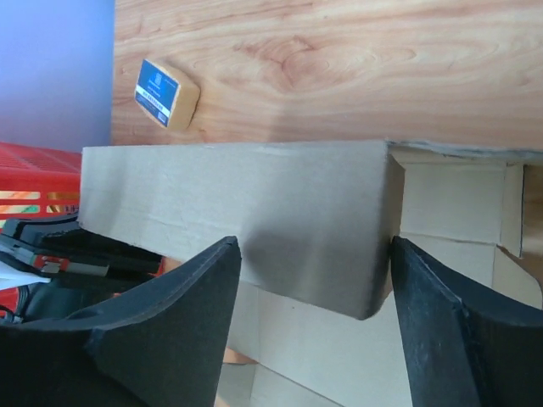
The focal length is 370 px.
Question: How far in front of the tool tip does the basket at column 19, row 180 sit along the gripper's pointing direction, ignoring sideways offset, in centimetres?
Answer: 17.6 centimeters

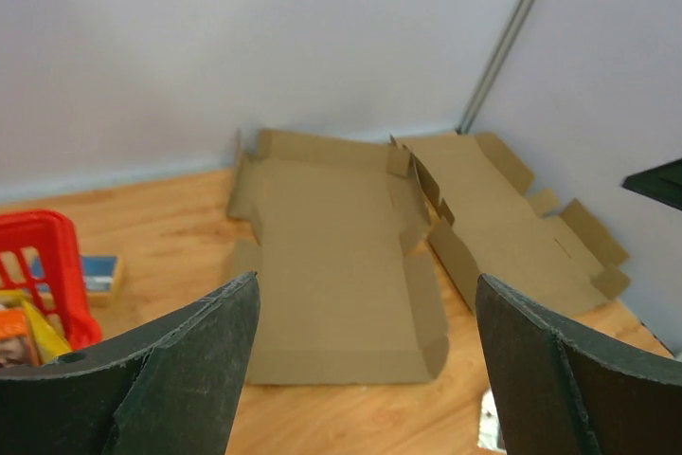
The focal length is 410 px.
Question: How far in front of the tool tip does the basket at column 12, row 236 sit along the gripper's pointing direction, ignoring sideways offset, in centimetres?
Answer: 14.1 centimeters

